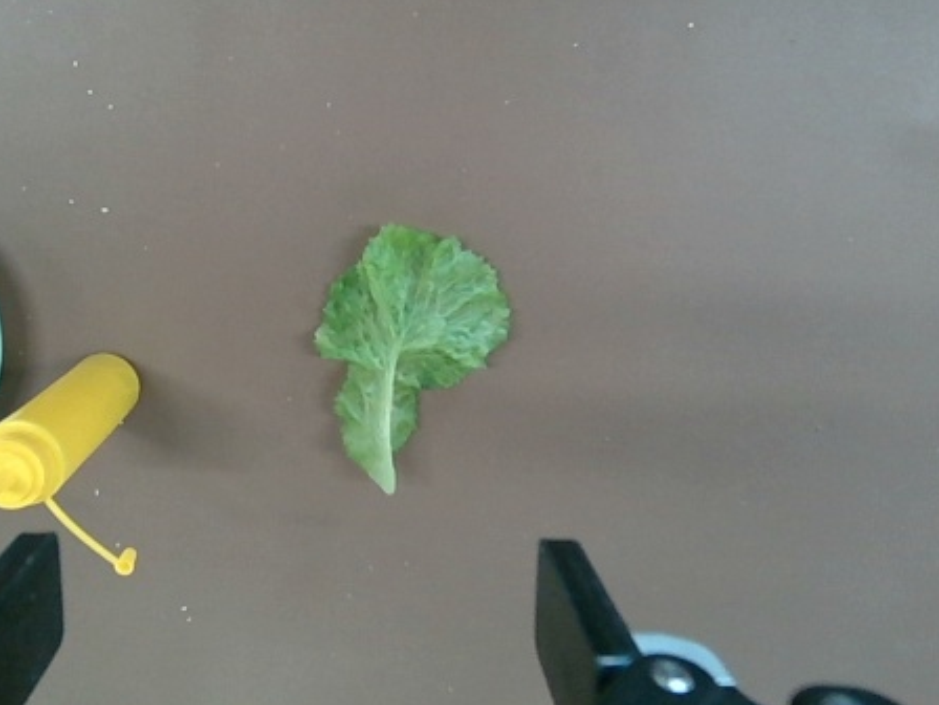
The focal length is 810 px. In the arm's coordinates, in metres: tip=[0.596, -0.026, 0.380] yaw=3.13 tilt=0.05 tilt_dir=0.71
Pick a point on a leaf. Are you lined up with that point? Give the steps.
Leaf: at (418, 315)
Going straight down, the gripper lands at: (358, 267)
Gap right in the image ≈ 0.037 m
Gap up in the image ≈ -0.030 m
Image right, in the arm's axes = (cos(yaw), sin(yaw)) = (cos(3.13), sin(3.13)) = (-1.000, 0.012)
Image up, in the arm's axes = (-sin(yaw), cos(yaw)) = (-0.012, -1.000)
Move = gap right · image right + gap up · image up = 0.037 · (-1.000, 0.012) + (-0.030) · (-0.012, -1.000) = (-0.037, 0.030) m
New position = tip + move = (0.596, -0.026) + (-0.037, 0.030) = (0.559, 0.004) m
Length of the move = √((-0.037)² + 0.030²) = 0.048 m
Lined up (within 0.02 m)? 0.048 ≥ 0.02, so no
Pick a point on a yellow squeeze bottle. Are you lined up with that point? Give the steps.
Yellow squeeze bottle: at (30, 452)
Going straight down, the gripper lands at: (358, 267)
Gap right in the image ≈ -0.164 m
Gap up in the image ≈ -0.071 m
Image right, in the arm's axes = (cos(yaw), sin(yaw)) = (cos(3.13), sin(3.13)) = (-1.000, 0.012)
Image up, in the arm's axes = (-sin(yaw), cos(yaw)) = (-0.012, -1.000)
Move = gap right · image right + gap up · image up = -0.164 · (-1.000, 0.012) + (-0.071) · (-0.012, -1.000) = (0.165, 0.069) m
New position = tip + move = (0.596, -0.026) + (0.165, 0.069) = (0.761, 0.043) m
Length of the move = √(0.165² + 0.069²) = 0.179 m
Lined up (within 0.02 m)? 0.179 ≥ 0.02, so no
